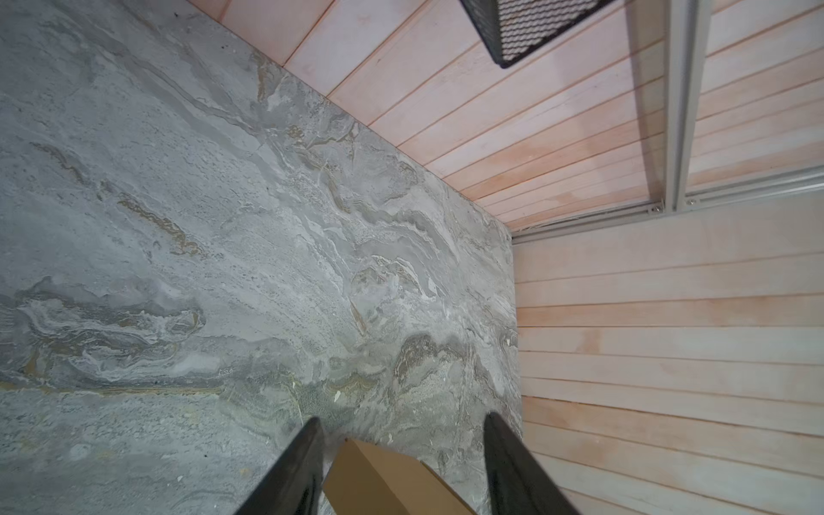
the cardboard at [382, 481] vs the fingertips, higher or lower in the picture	Lower.
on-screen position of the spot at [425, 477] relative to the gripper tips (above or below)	Below.
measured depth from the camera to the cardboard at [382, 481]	265 millimetres.
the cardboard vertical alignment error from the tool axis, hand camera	Down 199 millimetres.
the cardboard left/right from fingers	Left 21 millimetres.
